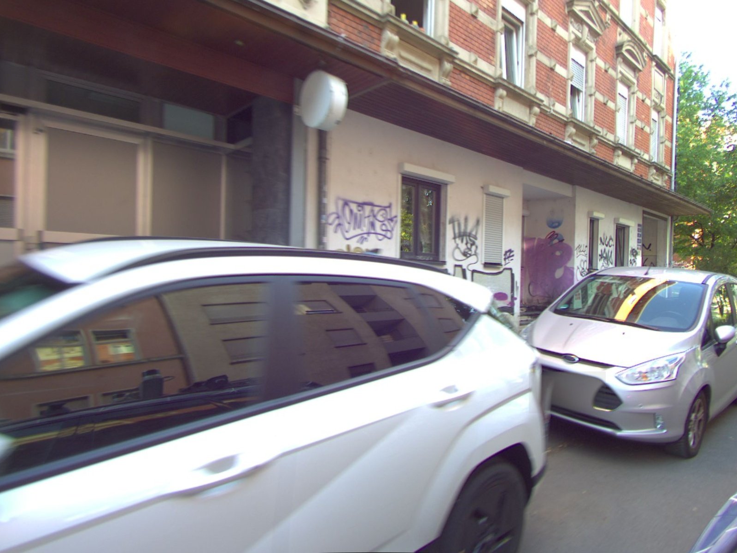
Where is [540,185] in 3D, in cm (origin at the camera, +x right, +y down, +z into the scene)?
(375, -191, 987)

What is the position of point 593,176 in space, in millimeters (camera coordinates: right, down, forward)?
(5041, -2162, 10103)

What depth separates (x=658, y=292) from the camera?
230 inches

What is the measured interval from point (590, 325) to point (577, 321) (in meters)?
0.14

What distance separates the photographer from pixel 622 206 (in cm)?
1269

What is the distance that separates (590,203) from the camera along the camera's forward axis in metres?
11.3

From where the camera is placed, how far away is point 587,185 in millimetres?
11137

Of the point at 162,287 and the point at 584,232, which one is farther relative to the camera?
the point at 584,232

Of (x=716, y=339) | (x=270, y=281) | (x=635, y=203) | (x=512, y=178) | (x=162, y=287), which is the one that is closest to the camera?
(x=162, y=287)

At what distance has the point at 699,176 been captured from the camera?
76.4 feet

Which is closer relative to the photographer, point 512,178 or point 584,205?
point 512,178

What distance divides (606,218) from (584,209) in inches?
54.4

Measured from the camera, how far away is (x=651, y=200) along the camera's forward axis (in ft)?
44.1

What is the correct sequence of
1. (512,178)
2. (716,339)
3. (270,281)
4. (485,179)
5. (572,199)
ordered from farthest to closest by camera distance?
(572,199), (512,178), (485,179), (716,339), (270,281)

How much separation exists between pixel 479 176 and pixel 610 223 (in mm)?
6003

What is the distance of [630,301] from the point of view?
19.0 ft

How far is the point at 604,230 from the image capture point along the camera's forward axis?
11.9m

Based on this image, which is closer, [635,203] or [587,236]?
[587,236]

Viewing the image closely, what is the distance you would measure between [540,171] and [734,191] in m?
15.2

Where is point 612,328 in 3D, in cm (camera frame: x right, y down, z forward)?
(230, 47, 426)

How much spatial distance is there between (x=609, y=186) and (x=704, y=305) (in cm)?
789

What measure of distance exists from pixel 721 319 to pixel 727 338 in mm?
1037

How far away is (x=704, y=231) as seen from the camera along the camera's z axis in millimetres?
33054
